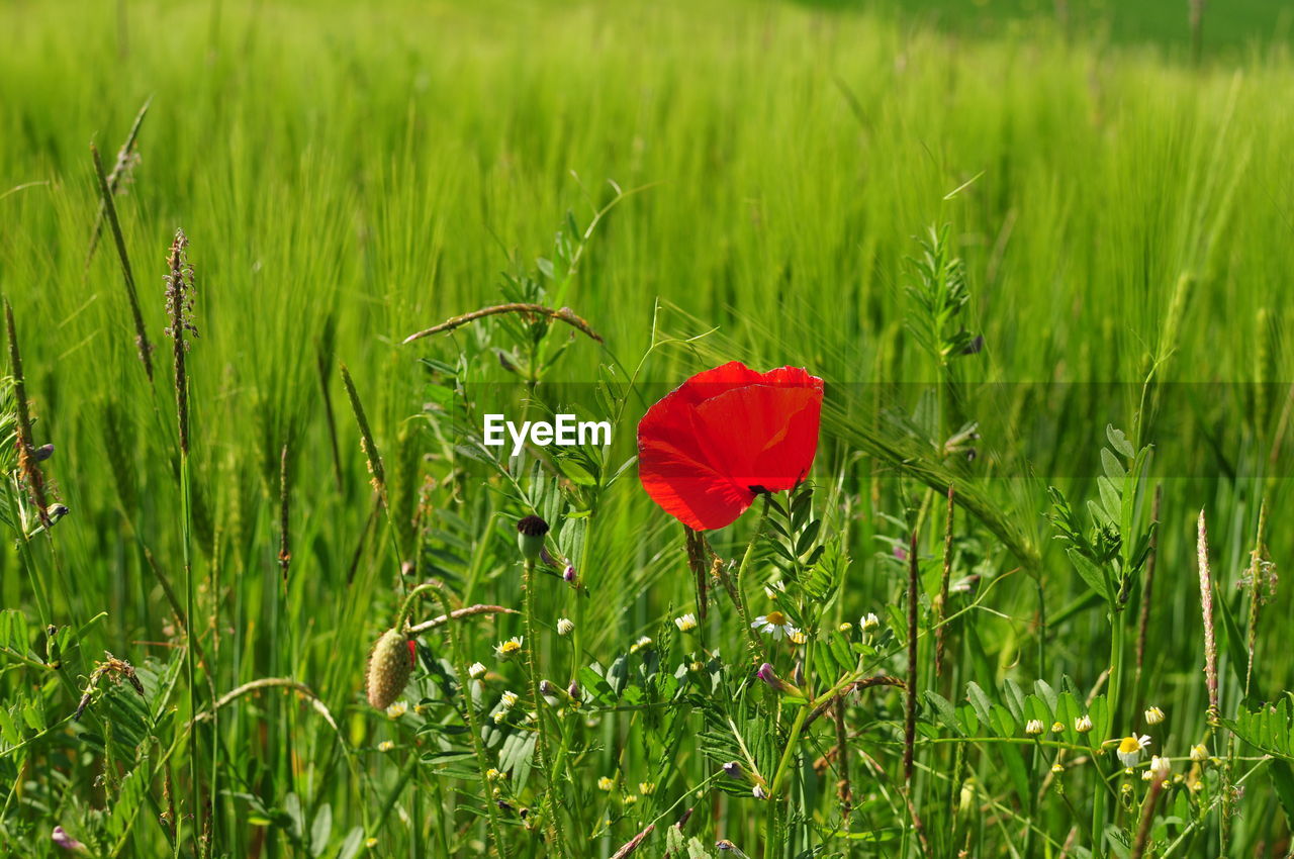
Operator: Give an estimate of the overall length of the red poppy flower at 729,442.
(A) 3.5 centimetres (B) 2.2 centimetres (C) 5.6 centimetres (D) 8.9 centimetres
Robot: C
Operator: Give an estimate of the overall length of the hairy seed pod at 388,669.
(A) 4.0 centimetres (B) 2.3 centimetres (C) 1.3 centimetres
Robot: B
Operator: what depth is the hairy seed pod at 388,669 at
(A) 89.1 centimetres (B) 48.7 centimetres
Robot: B
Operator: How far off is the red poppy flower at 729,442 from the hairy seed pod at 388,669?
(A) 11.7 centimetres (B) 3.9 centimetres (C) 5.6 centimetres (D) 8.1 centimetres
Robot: A
